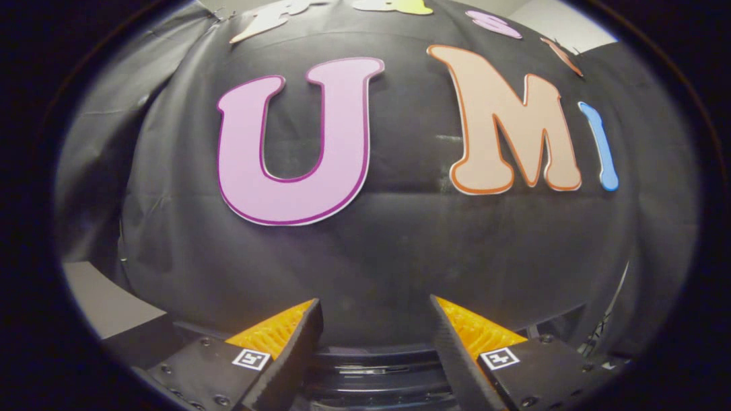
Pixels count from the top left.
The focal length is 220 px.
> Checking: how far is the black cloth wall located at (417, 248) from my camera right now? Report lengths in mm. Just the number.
285
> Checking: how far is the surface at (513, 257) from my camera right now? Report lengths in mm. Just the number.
278
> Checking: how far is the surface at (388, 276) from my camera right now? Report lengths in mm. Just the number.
287
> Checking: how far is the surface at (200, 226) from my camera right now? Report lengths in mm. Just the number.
313
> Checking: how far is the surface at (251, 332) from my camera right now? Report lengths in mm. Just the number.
83
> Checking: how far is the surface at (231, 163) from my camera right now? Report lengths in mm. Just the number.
307
